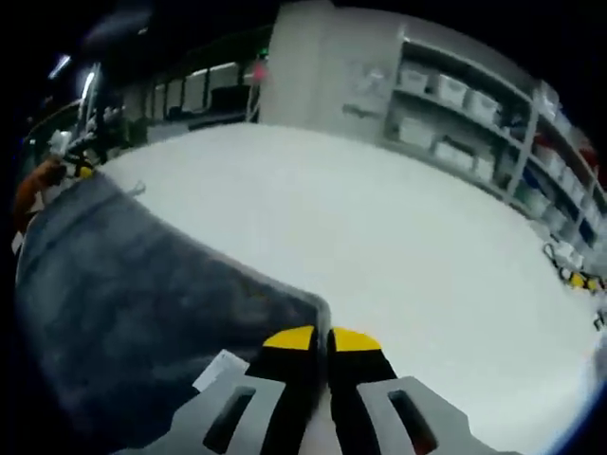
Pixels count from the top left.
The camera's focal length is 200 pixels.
- camera range to the point at (438, 337): 0.121 m
- more distant of the point at (245, 77) / the point at (386, 88): the point at (245, 77)
- viewer distance to the point at (319, 282): 0.155 m
- the point at (374, 276) distance to camera: 0.169 m
- nearer item, the point at (405, 237) vs the point at (340, 284): the point at (340, 284)
- range the point at (340, 284) to the point at (438, 337): 0.093 m
- true distance the point at (405, 237) to the point at (374, 276): 0.088 m
